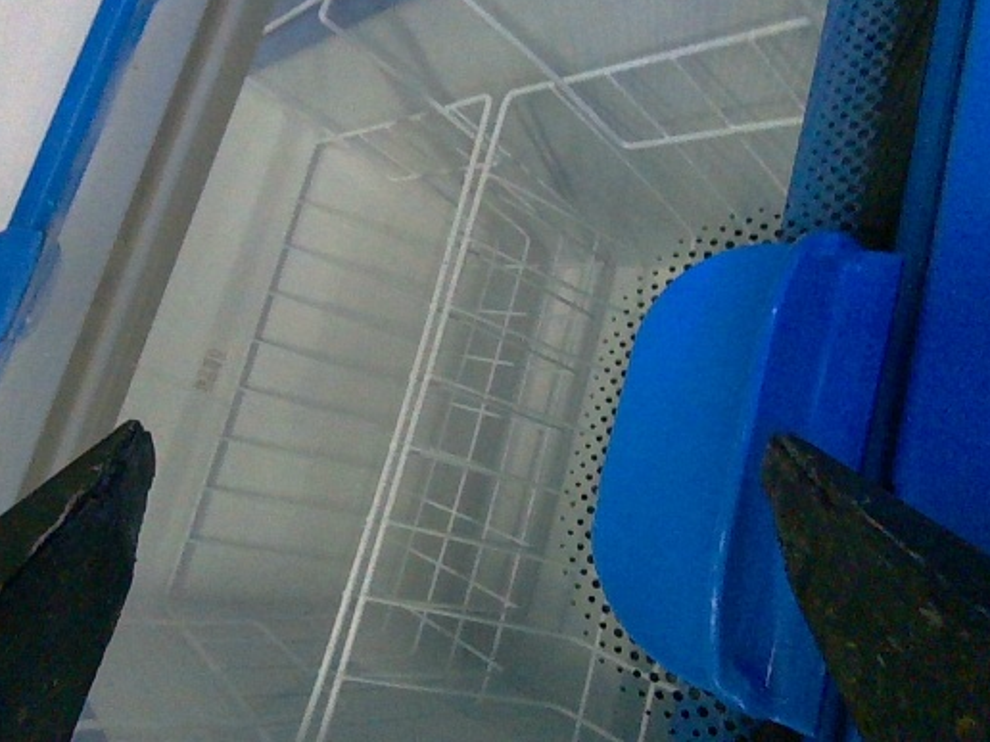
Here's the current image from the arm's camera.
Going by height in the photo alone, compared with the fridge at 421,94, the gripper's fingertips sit lower.
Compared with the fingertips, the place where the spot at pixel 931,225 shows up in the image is higher.
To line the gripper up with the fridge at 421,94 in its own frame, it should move 0.013 m right and 0.069 m down.
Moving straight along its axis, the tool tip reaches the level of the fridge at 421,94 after 0.422 m.
